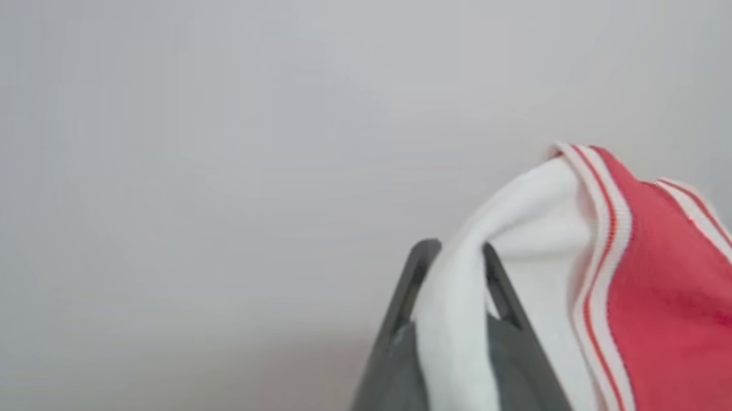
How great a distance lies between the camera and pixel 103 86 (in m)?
0.257

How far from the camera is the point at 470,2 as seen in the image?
0.842 ft

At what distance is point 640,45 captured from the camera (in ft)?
0.920

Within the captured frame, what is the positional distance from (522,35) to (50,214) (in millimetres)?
262

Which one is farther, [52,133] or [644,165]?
[644,165]

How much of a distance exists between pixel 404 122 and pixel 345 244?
82 millimetres

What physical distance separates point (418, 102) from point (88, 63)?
15.7 centimetres

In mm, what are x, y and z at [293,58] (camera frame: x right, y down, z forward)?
(-36, -74, 262)

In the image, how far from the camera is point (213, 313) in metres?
0.322

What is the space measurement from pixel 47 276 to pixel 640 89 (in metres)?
0.356

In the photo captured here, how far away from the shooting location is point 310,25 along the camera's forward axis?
0.838 ft

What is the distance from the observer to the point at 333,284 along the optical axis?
32.2 centimetres

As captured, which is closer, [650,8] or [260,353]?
[650,8]

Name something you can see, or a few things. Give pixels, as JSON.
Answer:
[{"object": "garment", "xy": [725, 358]}]

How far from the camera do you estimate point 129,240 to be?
0.294 metres

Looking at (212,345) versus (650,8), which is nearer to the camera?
(650,8)

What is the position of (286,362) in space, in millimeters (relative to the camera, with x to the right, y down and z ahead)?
(-50, 100, 345)

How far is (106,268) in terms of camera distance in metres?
0.301
